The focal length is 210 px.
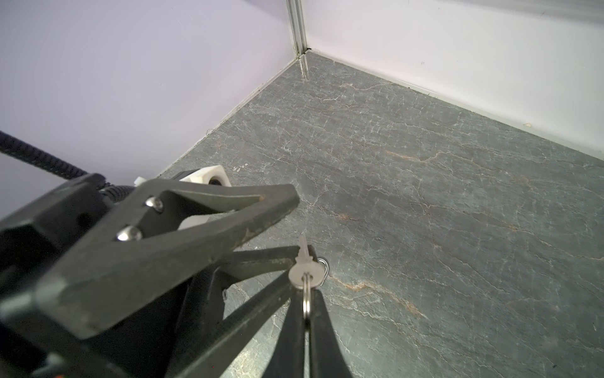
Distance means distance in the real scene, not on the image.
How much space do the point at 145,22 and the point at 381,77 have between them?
1.807 feet

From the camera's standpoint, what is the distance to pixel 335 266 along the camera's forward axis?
0.360 metres

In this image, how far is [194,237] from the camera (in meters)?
0.074

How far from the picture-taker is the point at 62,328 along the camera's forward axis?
0.057 meters

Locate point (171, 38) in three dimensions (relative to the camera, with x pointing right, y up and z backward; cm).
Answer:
(-29.7, 29.6, -46.8)

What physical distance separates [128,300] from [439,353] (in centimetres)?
37.1

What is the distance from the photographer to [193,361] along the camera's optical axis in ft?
0.281

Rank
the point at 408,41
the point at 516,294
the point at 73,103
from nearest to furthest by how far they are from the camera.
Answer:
the point at 516,294 < the point at 73,103 < the point at 408,41

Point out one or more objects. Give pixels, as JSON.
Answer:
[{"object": "small silver key", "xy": [302, 266]}, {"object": "ring", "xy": [305, 306]}]

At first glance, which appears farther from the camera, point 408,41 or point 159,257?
point 408,41

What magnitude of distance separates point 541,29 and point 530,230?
313 millimetres

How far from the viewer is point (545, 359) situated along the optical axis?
266 millimetres

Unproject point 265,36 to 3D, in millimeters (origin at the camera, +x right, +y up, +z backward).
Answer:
(-117, 404, -628)

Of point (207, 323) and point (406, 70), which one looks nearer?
point (207, 323)

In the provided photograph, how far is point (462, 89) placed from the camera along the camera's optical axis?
48.9 centimetres

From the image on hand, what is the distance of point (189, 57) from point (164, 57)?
0.056m

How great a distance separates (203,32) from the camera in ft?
1.671

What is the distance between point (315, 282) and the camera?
0.096 meters
